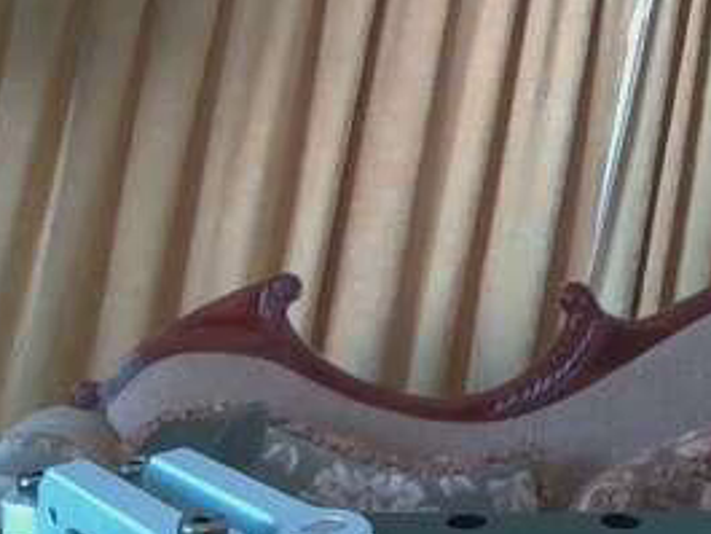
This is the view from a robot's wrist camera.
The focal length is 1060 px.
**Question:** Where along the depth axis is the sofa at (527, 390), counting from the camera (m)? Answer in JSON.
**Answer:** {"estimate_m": 2.055}

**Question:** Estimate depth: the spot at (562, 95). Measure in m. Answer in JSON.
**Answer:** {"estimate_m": 2.525}

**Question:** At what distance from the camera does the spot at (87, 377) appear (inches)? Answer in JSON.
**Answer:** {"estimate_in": 101.3}

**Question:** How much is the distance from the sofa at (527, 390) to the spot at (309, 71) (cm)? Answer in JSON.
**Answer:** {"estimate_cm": 96.5}

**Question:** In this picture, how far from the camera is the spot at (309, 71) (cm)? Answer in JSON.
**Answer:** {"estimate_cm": 253.7}

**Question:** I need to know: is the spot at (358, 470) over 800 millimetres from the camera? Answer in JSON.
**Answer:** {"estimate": true}

